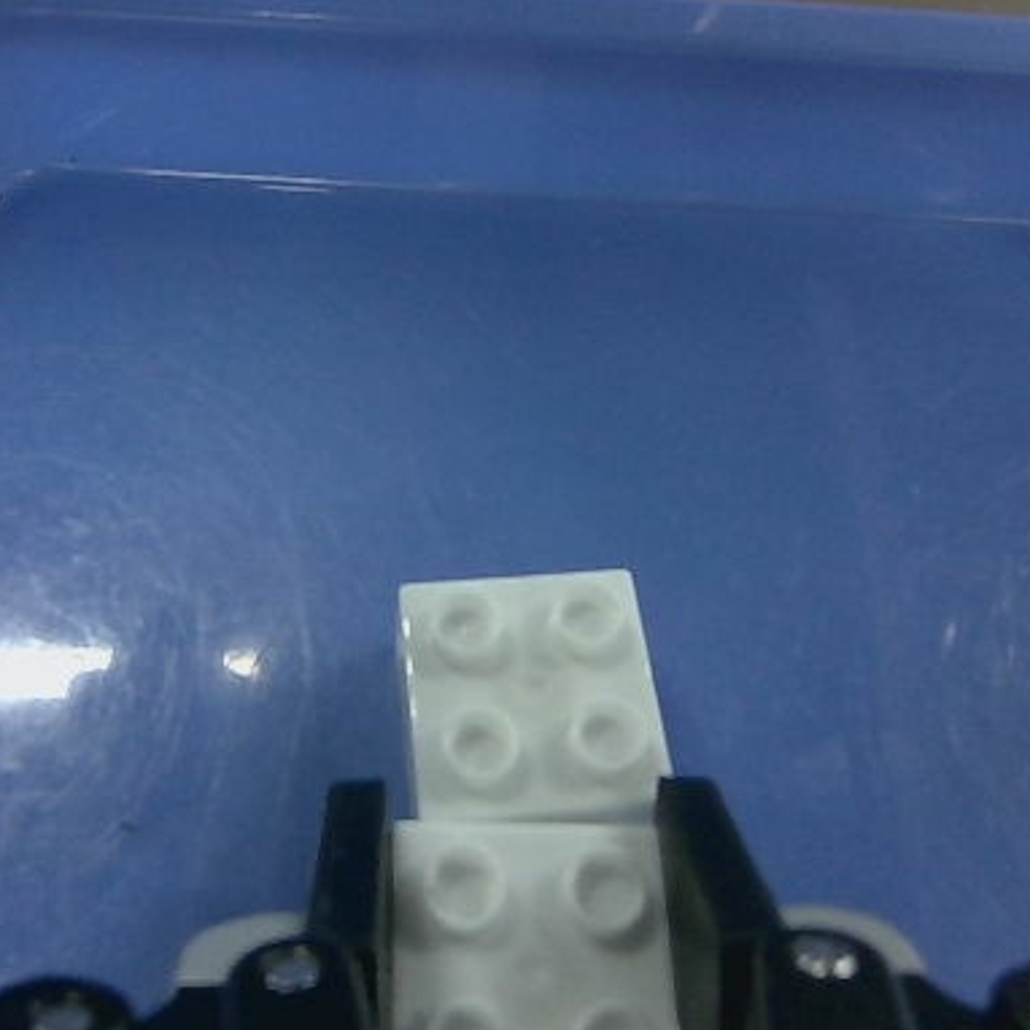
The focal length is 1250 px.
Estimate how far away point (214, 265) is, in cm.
22.2
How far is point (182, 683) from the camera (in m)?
0.179
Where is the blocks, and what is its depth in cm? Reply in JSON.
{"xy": [529, 691], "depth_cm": 15.8}
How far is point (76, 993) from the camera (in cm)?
10.7
